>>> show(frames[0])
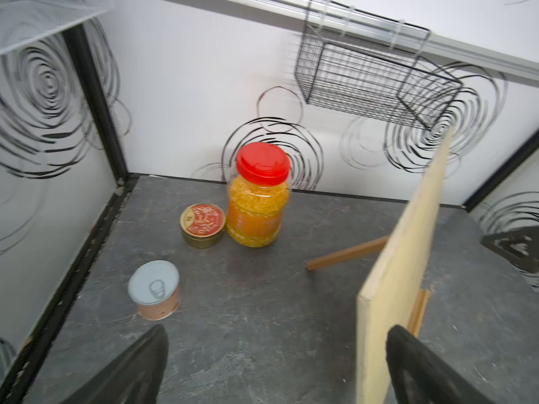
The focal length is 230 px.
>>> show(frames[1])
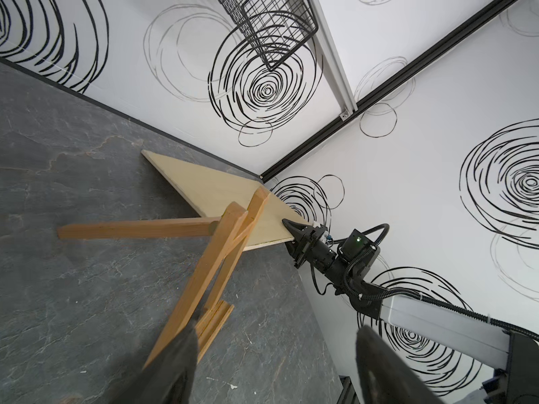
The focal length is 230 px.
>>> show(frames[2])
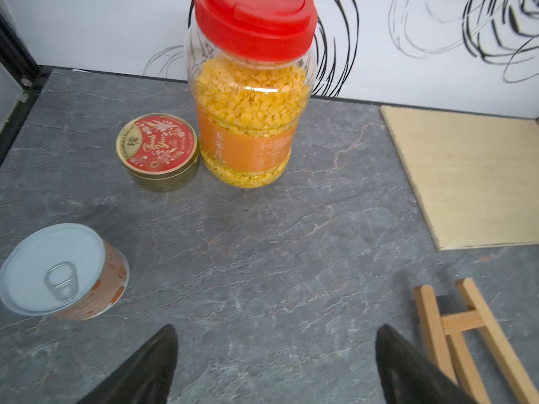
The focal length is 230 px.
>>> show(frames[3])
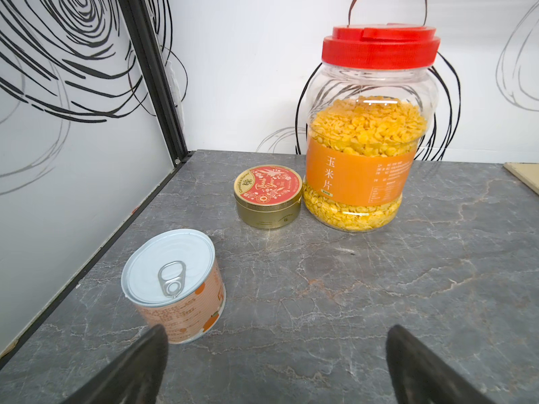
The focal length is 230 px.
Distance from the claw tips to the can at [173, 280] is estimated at 122 mm.
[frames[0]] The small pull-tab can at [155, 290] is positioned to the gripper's left.
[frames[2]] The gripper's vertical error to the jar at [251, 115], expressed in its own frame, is 60 mm up.
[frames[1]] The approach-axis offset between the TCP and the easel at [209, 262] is 88 mm.
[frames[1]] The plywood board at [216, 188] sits 410 mm from the gripper's fingertips.
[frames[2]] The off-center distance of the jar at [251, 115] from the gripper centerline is 27 mm to the left.
